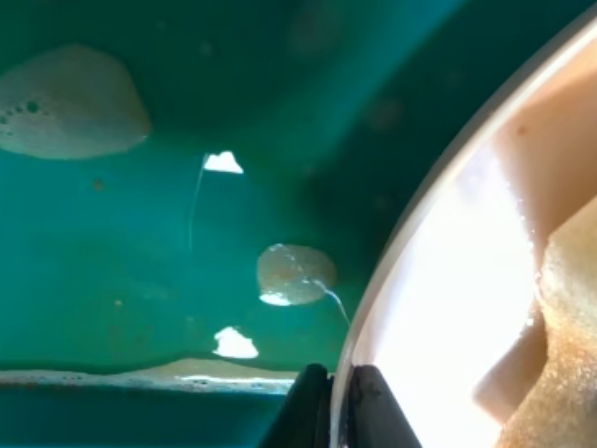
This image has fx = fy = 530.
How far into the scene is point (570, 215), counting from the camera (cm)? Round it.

9 centimeters or so.

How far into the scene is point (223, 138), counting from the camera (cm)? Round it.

9 centimeters or so.

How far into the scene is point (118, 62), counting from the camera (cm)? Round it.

8 centimeters or so.

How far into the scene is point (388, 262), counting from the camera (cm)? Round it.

9 centimeters or so.

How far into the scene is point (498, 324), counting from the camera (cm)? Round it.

10 centimeters or so.

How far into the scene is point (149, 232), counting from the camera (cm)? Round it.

10 centimeters or so.

